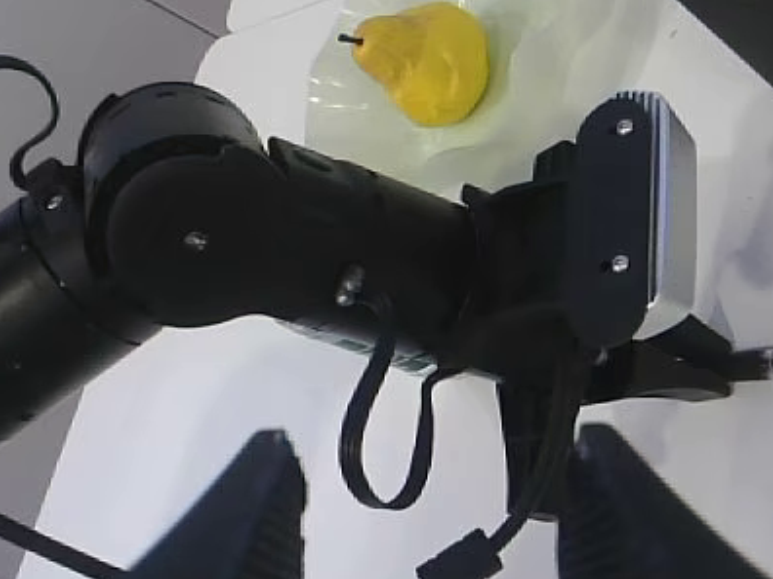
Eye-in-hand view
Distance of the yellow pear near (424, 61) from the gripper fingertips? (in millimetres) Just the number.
450
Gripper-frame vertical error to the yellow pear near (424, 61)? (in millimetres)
down by 54
